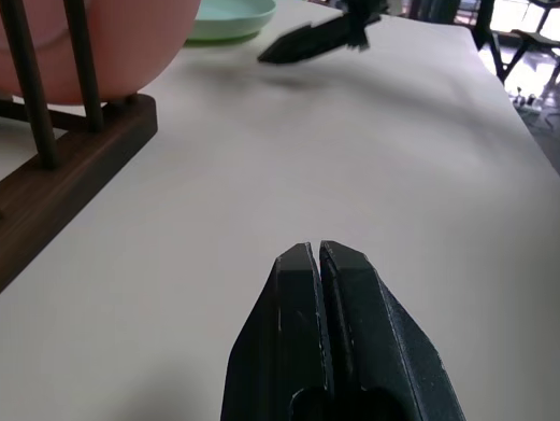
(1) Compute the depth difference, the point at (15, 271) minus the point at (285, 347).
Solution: ~9.8 cm
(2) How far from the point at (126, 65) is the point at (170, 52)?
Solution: ~2.5 cm
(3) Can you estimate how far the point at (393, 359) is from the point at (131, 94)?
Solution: ~22.8 cm
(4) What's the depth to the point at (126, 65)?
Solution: ~21.4 cm
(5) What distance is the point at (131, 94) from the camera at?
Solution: ~24.4 cm
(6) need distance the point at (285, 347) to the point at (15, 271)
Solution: ~14.2 cm
